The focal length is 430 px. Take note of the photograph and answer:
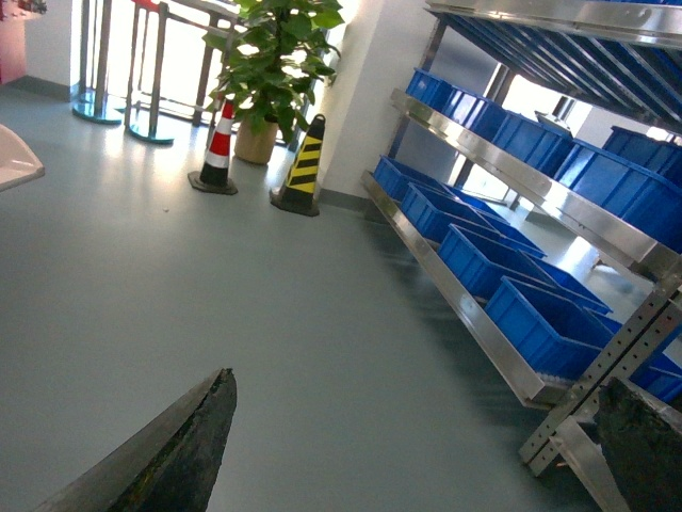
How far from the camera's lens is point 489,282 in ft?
5.987

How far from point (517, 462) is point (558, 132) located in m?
1.249

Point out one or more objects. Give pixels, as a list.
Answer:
- red-and-white cone (216,149)
- leafy potted plant (275,64)
- black-and-yellow cone (301,165)

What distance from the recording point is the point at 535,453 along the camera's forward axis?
5.127ft

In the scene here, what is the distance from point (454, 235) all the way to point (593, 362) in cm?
85.1

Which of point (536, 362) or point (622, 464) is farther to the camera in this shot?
point (536, 362)

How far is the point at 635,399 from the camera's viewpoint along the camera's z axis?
84 millimetres

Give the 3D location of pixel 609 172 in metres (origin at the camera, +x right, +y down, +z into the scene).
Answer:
(0.820, -0.294, 1.342)

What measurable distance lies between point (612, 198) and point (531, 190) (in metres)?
0.317

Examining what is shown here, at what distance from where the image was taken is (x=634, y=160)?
1.794m

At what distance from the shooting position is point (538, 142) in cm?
164.1

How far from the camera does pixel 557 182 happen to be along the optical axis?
4.921 ft

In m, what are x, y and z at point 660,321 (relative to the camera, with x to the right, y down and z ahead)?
(0.917, 0.168, 1.252)

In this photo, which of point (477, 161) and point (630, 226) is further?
point (477, 161)

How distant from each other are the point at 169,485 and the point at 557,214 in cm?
158.7

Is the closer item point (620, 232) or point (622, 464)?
point (622, 464)

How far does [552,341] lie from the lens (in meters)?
1.445

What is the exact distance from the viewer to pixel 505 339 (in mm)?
1596
